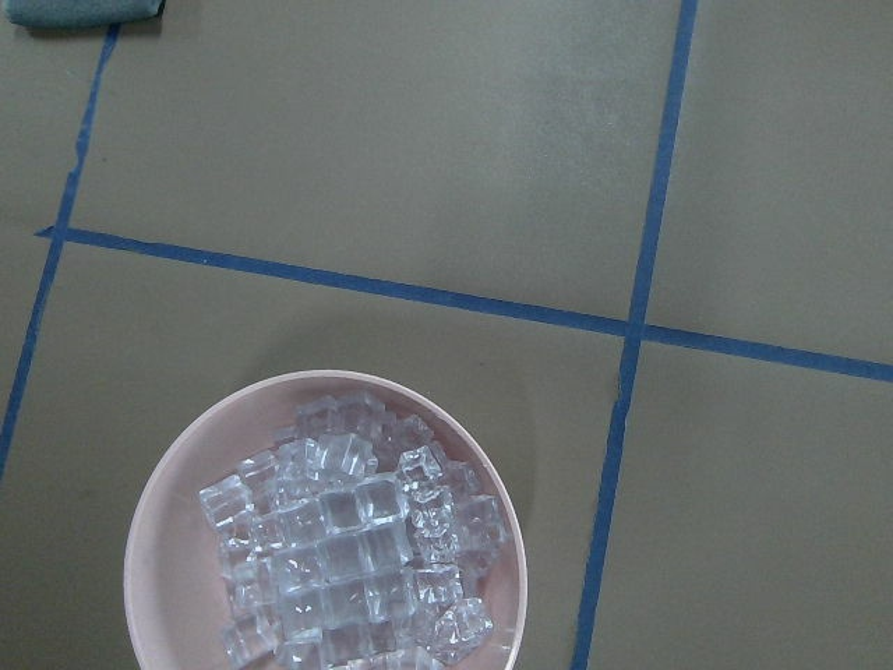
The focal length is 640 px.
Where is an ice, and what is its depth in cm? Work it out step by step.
Pixel: (463, 627)
Opposite edges: (444, 613), (476, 646)
Apparent size = √((476 - 444)² + (646 - 613)²) = 46 px
True size ≈ 2.4 cm
Distance from the camera = focal length × true size / apparent size = 640 × 2.4 / 46 = 33.4 cm
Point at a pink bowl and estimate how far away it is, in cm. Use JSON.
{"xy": [175, 596], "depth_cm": 35.1}
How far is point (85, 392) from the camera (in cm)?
44.3
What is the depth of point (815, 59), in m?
0.410
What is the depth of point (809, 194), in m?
0.400
